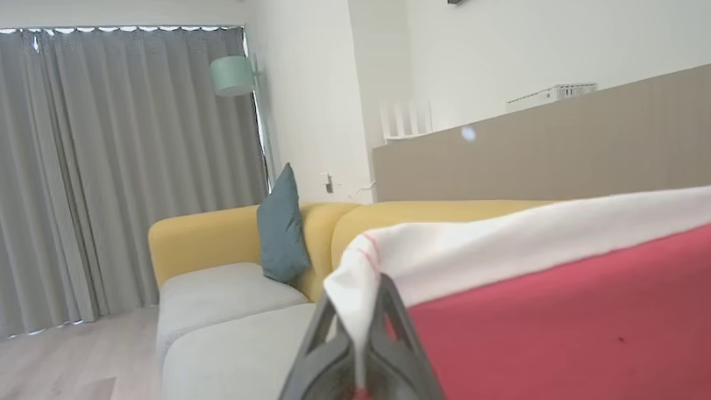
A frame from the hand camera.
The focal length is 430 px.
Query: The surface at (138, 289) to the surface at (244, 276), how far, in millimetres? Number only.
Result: 1635
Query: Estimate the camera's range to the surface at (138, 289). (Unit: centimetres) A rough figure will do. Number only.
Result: 325
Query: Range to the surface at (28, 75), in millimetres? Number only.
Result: 3019
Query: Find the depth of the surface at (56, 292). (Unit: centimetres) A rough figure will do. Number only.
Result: 299
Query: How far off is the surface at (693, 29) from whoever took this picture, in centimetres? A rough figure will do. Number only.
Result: 95
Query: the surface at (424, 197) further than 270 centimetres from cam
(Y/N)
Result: N
